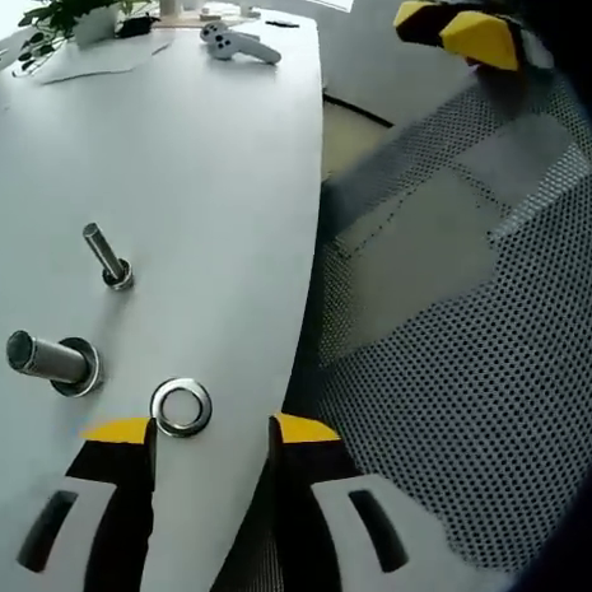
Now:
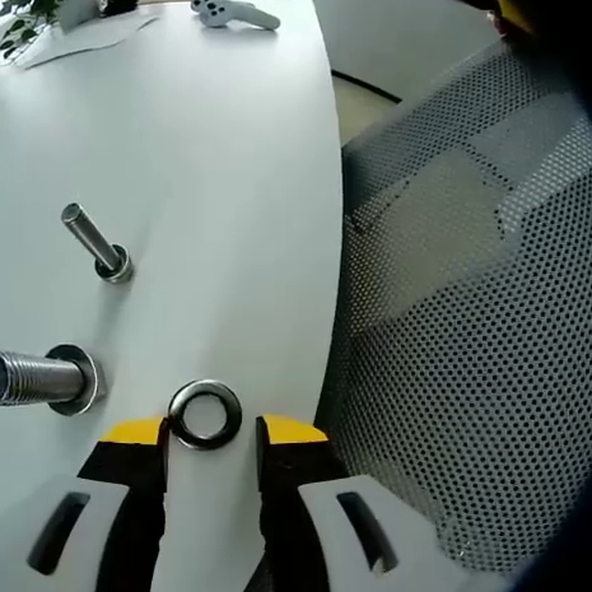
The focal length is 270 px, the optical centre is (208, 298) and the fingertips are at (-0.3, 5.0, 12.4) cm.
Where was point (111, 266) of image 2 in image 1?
[116, 276]
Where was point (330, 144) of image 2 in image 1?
[313, 179]
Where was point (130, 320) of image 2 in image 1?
[130, 323]
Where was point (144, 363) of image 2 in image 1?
[138, 359]
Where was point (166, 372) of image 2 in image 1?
[156, 367]
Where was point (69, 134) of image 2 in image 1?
[83, 152]
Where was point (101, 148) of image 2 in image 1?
[111, 169]
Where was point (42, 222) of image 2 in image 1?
[57, 232]
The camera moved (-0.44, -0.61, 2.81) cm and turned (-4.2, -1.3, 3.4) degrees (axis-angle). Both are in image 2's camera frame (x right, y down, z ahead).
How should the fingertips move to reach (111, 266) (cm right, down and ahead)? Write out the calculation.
Match in image 1: (116, 276)
Lens distortion: small
Without the rotation = (116, 276) rotated by (4.2, 1.3, -3.4) degrees = (120, 262)
Shift in x = 120 - 111 = 9 px, too small to triangulate
Depth by eye: about 13.0 cm
Right of the camera: about -4.9 cm
Down from the camera: about -1.6 cm
Offset = (right, down, depth) - fingertips = (-4.9, -1.6, 13.0) - (-0.3, 5.0, 12.4) = (-4.6, -6.6, 0.6) cm
Between the fingers? no
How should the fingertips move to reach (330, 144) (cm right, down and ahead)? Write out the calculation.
Match in image 1: (313, 179)
Lens distortion: too large to triangulate
Depth by eye: about 17.4 cm
Right of the camera: about 9.7 cm
Down from the camera: about -12.4 cm
Offset = (right, down, depth) - fingertips = (9.7, -12.4, 17.4) - (-0.3, 5.0, 12.4) = (10.0, -17.4, 5.0) cm
Between the fingers? no
